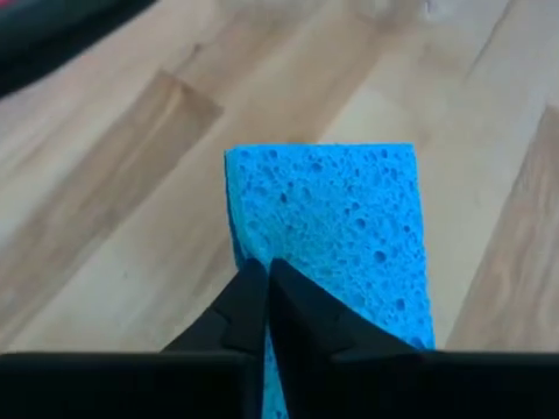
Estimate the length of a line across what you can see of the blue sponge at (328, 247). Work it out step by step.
True size ≈ 5.8 cm
Edges: (237, 255), (421, 239)
Size in pixels = √((421 - 237)² + (255 - 239)²) = 185 px
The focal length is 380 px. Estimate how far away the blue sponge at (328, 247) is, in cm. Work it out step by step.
Depth = focal length × true size / size in pixels = 380 × 5.8 / 185 = 11.9 cm
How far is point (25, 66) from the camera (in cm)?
17.6
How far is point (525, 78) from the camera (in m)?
0.210
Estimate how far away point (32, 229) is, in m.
0.144
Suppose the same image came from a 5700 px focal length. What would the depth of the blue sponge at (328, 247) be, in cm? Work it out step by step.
Depth = focal length × true size / size in pixels = 5700 × 5.8 / 185 = 178.7 cm
